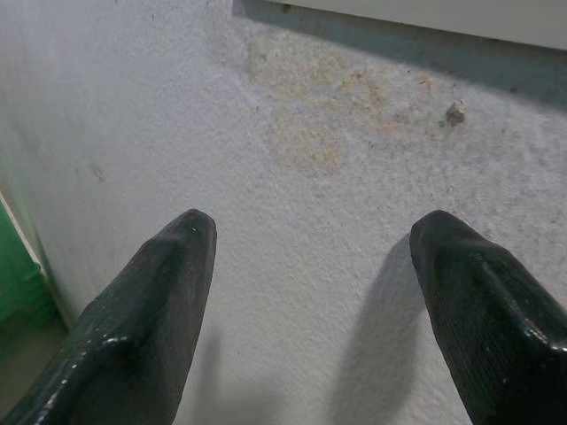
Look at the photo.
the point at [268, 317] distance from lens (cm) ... 18.8
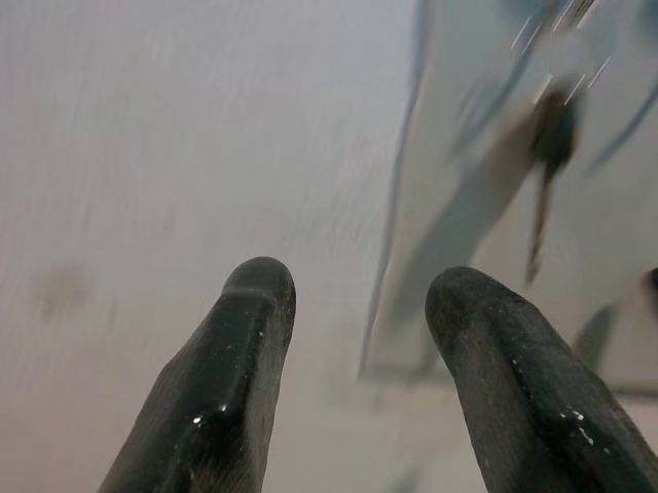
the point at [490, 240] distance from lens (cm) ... 19.6
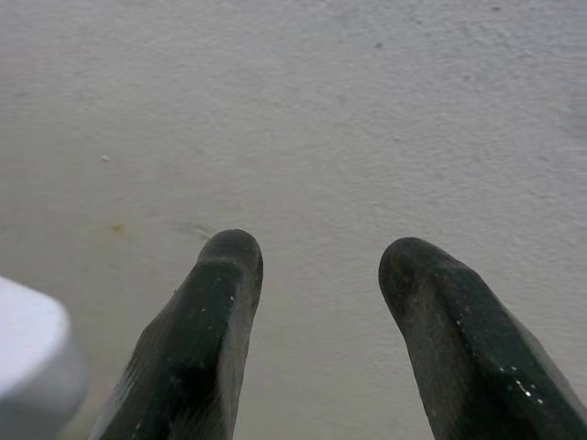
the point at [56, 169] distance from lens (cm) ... 29.8
